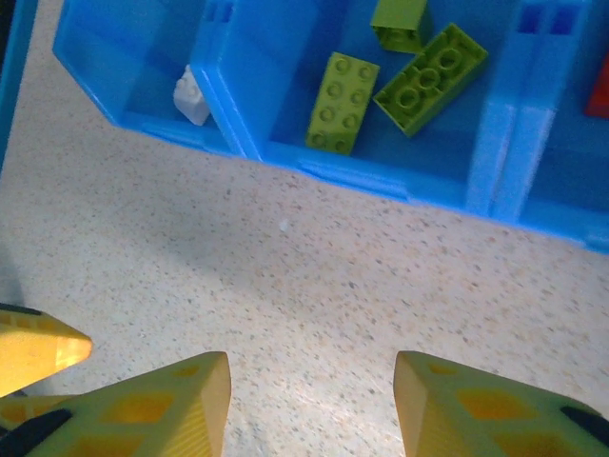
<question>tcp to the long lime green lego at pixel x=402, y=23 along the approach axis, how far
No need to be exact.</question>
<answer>20 cm</answer>
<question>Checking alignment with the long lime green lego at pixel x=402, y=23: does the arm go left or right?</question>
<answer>right</answer>
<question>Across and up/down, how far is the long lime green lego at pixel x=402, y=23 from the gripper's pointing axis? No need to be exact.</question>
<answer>6 cm to the right, then 9 cm up</answer>
